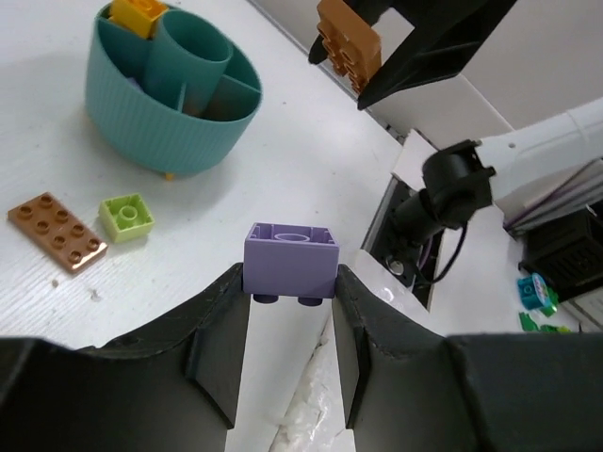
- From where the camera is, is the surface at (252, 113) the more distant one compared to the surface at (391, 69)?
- Yes.
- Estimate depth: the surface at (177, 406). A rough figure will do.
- Approximately 64 mm.
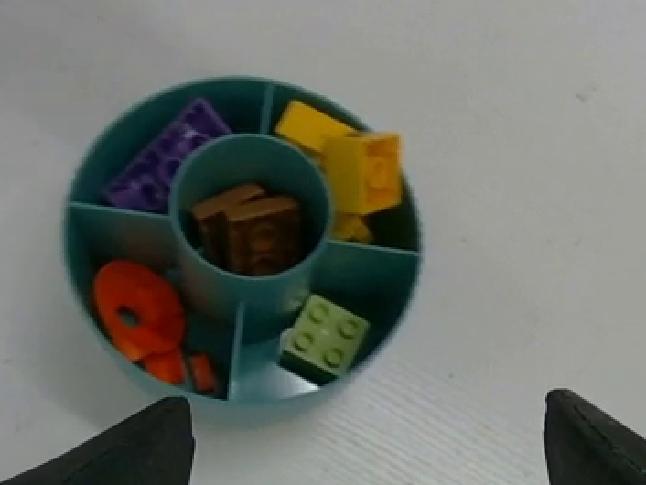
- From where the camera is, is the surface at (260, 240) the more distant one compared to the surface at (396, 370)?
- No.
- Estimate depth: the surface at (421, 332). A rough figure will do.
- Approximately 401 mm.
